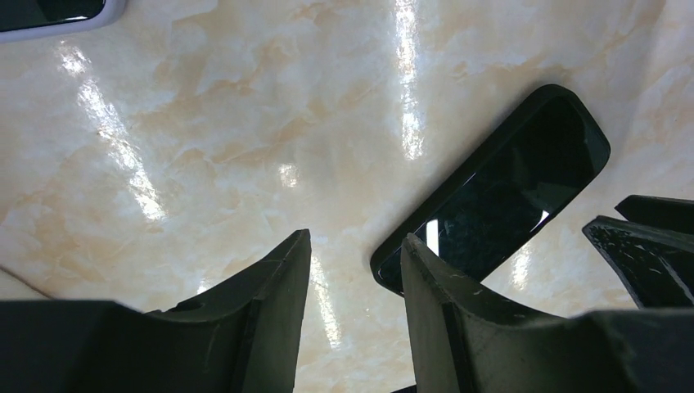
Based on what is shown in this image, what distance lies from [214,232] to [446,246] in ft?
0.444

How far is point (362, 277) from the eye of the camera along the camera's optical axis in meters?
0.230

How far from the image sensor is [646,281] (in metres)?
0.173

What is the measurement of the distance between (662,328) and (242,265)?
197 mm

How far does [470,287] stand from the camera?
0.088 m

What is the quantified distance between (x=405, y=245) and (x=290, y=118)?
8.2 cm

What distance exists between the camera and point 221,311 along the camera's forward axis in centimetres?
6.9

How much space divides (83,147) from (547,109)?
223mm

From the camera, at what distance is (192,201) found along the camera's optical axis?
177 millimetres

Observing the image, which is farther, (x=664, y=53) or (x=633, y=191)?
(x=633, y=191)

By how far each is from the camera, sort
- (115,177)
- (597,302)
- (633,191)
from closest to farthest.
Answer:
(115,177)
(633,191)
(597,302)

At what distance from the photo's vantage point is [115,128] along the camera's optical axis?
15.2 centimetres

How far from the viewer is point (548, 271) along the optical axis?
0.893 feet

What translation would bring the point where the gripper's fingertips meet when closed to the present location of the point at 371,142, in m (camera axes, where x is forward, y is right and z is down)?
(0.034, 0.010, -0.047)

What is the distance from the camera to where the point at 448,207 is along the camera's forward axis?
7.95 inches

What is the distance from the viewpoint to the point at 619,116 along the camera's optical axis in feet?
0.692

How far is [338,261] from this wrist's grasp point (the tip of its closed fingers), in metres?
0.073

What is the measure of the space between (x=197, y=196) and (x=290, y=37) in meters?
0.089

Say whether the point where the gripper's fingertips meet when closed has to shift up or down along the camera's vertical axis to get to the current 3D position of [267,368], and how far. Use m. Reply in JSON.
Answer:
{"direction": "down", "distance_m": 0.018}

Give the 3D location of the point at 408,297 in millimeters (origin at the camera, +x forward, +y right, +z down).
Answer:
(118, 19, 34)

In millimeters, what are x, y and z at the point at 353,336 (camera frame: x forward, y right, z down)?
(257, 0, 102)

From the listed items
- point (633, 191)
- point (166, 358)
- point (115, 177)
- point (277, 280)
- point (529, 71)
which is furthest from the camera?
point (633, 191)

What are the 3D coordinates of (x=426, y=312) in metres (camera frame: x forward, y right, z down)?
(0.089, 0.019, 0.029)

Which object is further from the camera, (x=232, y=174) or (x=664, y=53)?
(x=664, y=53)

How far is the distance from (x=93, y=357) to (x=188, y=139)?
5.72 inches

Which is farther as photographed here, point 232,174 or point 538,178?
point 538,178

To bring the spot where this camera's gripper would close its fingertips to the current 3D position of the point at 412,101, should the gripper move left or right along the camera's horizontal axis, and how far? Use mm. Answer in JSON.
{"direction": "right", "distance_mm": 30}
